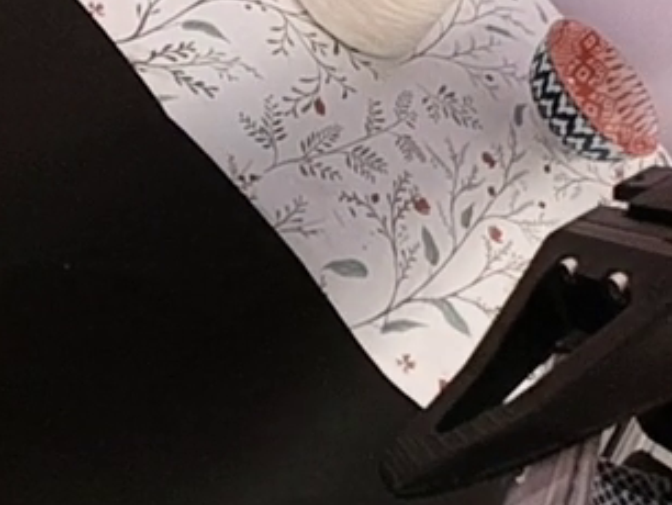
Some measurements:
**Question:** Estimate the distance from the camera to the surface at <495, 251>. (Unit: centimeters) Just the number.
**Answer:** 44.1

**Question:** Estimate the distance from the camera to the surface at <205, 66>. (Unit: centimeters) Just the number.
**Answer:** 38.1

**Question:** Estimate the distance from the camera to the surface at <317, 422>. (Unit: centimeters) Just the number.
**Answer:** 32.1

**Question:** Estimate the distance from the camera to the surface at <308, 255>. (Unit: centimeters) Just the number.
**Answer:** 36.4

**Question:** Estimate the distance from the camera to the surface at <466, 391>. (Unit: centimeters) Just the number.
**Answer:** 16.1

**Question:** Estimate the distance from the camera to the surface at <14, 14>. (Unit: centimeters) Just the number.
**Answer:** 32.8

